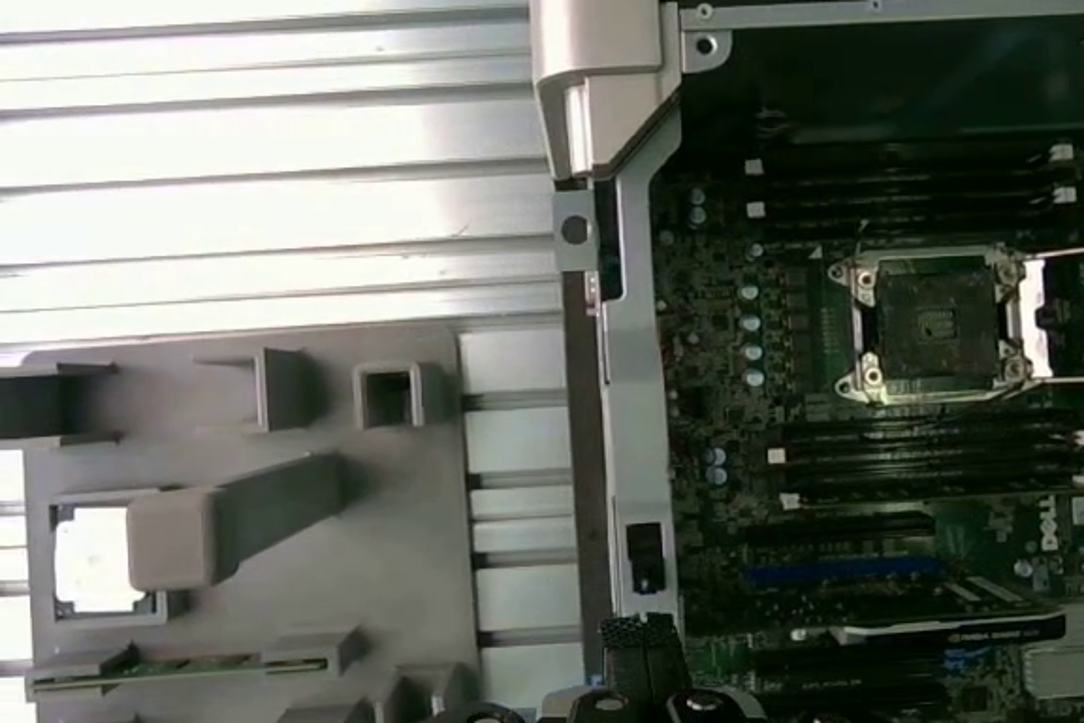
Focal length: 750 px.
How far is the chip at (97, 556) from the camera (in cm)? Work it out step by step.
Actual span ≈ 5.1 cm
Endpoints: (95, 508), (101, 613)
Span in pixels = √((101 - 95)² + (613 - 508)²) = 105 px
Distance = focal length · actual span / span in pixels = 750 · 5.1 / 105 = 36.4 cm
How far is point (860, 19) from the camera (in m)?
0.214
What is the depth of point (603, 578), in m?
0.359
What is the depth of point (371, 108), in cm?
38.2
